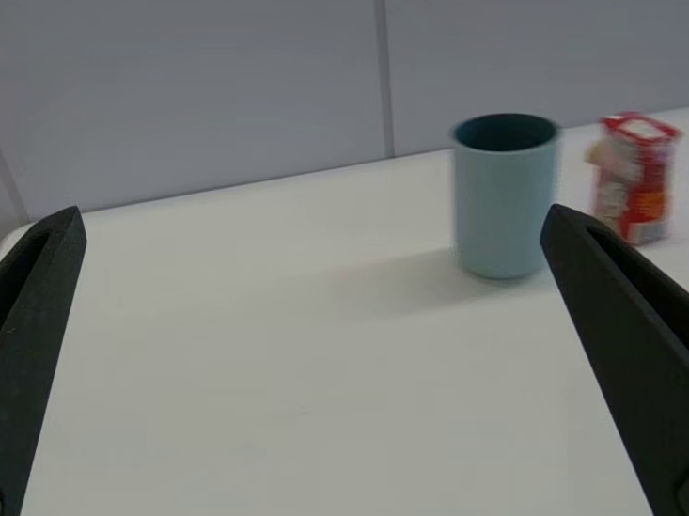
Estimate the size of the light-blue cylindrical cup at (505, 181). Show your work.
Real size ≈ 12.0 cm
Opposite edges: (505, 114), (505, 278)
Apparent size = 278 − 114 = 164 px
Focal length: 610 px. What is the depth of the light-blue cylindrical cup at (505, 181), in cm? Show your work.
Depth = focal length × real size ÷ apparent size = 610 × 12.0 ÷ 164 = 44.6 cm
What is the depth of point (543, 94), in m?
0.636
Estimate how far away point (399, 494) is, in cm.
30.5
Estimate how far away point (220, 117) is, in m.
0.618
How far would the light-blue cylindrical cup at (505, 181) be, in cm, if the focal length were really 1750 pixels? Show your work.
Depth = focal length × real size ÷ apparent size = 1750 × 12.0 ÷ 164 = 128.0 cm
